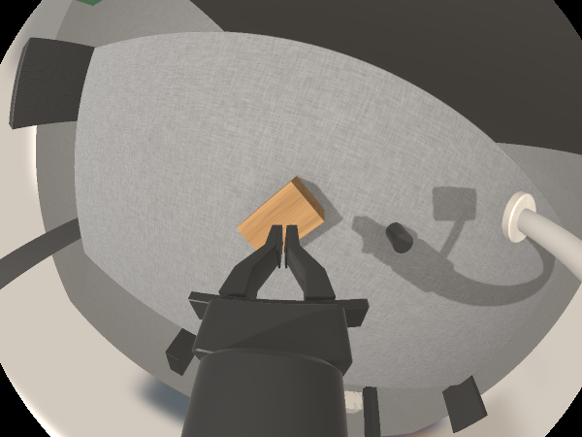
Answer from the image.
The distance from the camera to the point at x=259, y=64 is 21.4 centimetres.
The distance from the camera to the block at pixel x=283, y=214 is 23.1 centimetres.
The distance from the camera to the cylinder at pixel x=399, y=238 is 22.4 centimetres.
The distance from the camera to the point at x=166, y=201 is 30.5 centimetres.
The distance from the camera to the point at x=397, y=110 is 20.7 centimetres.
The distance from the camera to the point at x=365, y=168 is 23.9 centimetres.
